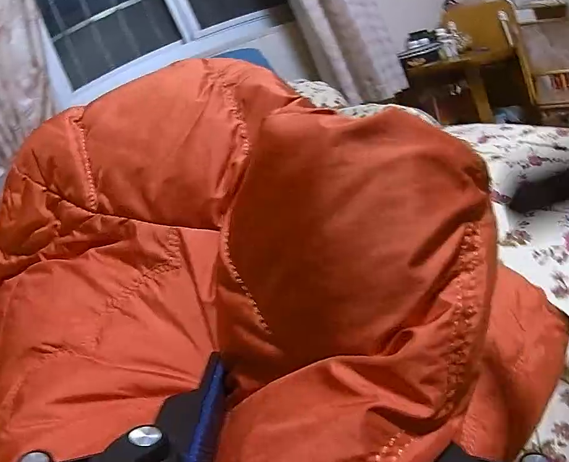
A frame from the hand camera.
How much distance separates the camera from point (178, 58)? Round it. ~143cm
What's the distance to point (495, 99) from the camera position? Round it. ~160cm
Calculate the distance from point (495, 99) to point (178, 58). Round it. ~148cm
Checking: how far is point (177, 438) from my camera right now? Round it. ~8cm
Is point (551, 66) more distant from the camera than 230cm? no
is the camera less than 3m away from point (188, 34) yes
